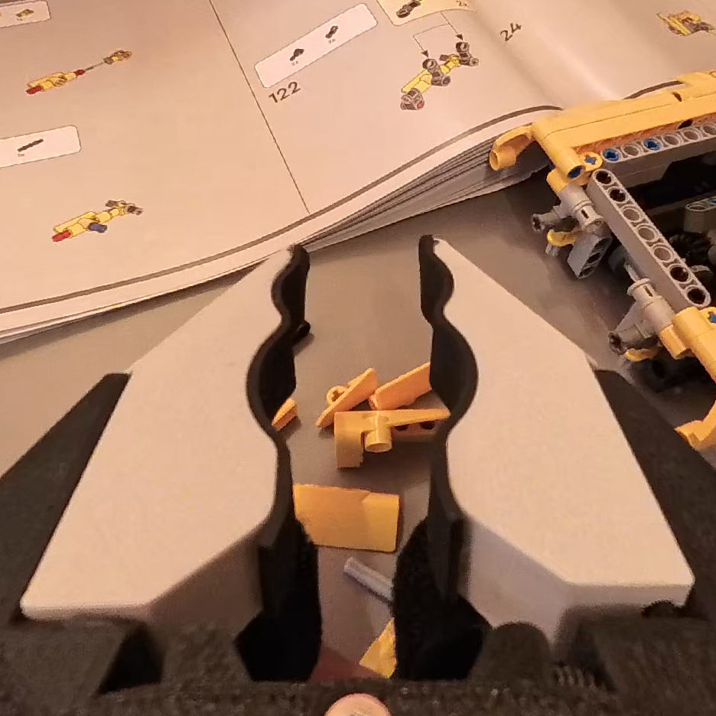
(1) What's the range from the camera to the spot at x=486, y=261?
Solution: The camera is 8.9 inches from the spot at x=486, y=261.
(2) What's the range from the camera to the spot at x=616, y=219?
Solution: The camera is 7.3 inches from the spot at x=616, y=219.
(3) What's the range from the camera to the spot at x=92, y=187?
Solution: The camera is 9.2 inches from the spot at x=92, y=187.
(4) What's the range from the camera to the spot at x=448, y=580?
Solution: The camera is 3.1 inches from the spot at x=448, y=580.
(5) What's the range from the camera to the spot at x=52, y=520?
Solution: The camera is 2.9 inches from the spot at x=52, y=520.
(6) What's the range from the camera to the spot at x=180, y=514?
Solution: The camera is 2.9 inches from the spot at x=180, y=514.
(7) How far does the spot at x=92, y=187 sit from the spot at x=486, y=261?
Solution: Roughly 6.0 inches in a straight line.
